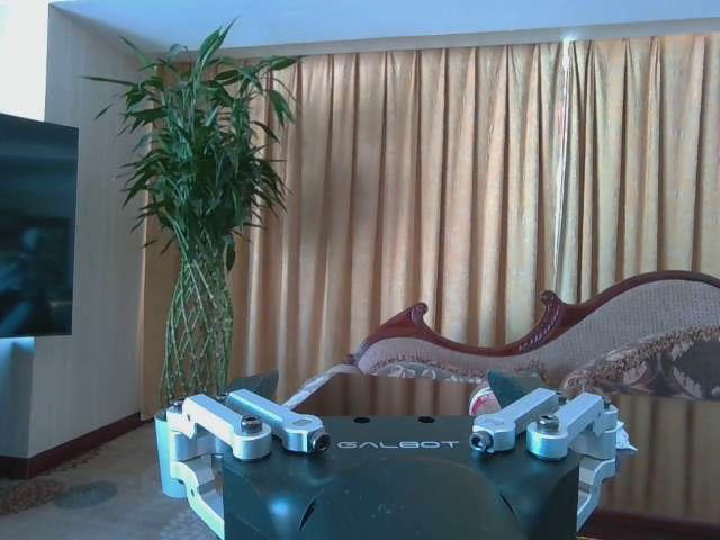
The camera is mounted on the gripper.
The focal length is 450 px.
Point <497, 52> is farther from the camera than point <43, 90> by 0.40 m.
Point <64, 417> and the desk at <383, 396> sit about 2.22 m from each other.
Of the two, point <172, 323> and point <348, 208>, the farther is point <348, 208>.
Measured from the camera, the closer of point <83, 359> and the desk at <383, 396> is the desk at <383, 396>.
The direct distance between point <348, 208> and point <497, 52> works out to 1.21 m.
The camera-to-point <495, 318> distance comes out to 2.45 m.
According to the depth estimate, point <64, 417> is 2.24 m from the camera.
